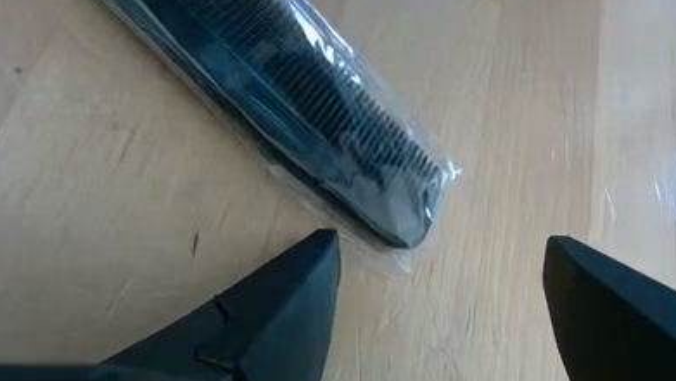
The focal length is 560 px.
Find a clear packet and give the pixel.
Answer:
(211, 16)

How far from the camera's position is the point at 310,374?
3.50 inches

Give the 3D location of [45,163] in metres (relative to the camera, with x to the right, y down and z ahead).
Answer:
(-0.038, -0.004, 0.077)

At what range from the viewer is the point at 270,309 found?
74 millimetres

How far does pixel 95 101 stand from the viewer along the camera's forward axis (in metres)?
0.082

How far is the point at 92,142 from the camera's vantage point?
0.081 m

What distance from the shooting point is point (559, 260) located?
9.6 cm

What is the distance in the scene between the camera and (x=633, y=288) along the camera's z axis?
3.06 inches

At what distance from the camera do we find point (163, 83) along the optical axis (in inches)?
3.42

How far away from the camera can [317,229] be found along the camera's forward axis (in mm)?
100
